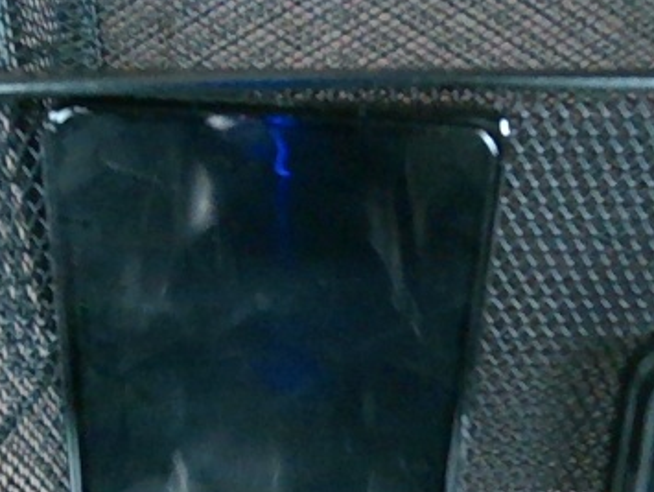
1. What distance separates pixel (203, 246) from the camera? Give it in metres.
Maybe 0.120 m.
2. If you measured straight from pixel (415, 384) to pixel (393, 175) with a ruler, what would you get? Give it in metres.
roughly 0.041 m
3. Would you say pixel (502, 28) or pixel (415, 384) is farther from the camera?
It's pixel (502, 28).
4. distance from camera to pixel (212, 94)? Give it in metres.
Roughly 0.108 m from the viewpoint.
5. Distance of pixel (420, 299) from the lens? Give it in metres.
It's roughly 0.127 m from the lens.
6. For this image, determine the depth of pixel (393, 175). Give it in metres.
Maybe 0.118 m.
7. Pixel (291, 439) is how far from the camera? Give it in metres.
0.136 m or so.
